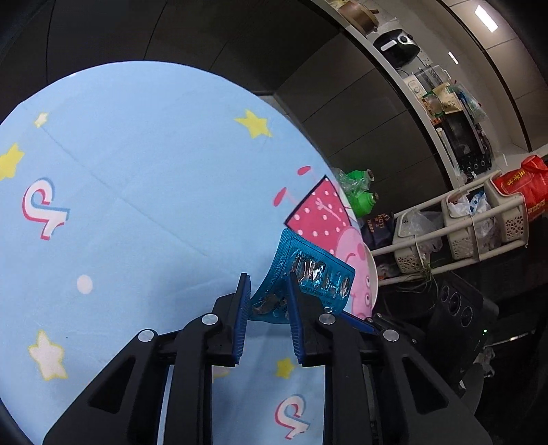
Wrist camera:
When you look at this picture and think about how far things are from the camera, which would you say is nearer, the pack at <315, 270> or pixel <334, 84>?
pack at <315, 270>
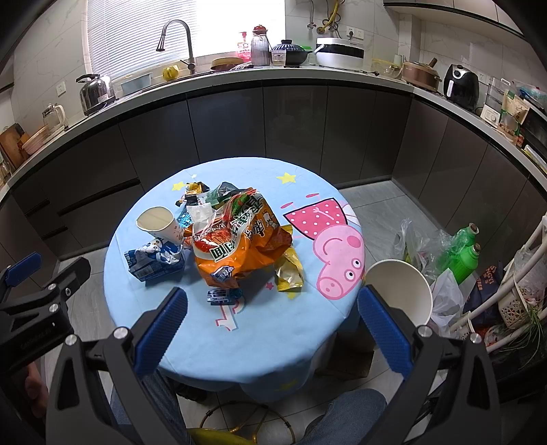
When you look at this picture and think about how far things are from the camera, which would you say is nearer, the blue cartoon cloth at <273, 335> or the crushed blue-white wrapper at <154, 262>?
blue cartoon cloth
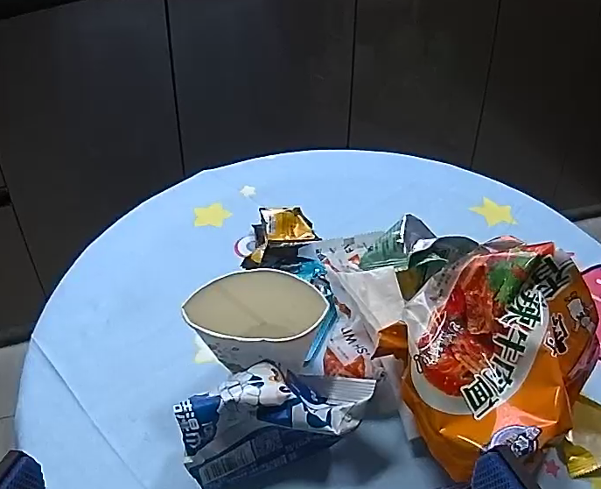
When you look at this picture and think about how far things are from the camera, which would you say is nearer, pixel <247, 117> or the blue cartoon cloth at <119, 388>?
blue cartoon cloth at <119, 388>
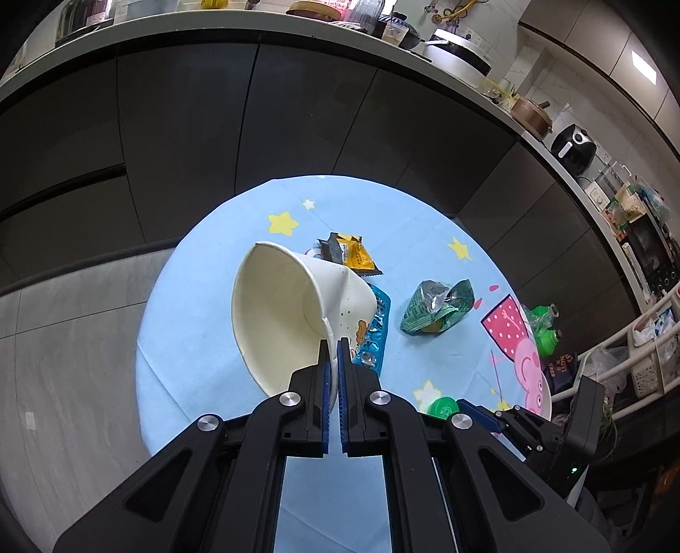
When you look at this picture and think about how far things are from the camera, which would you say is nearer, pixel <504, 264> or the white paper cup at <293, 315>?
white paper cup at <293, 315>
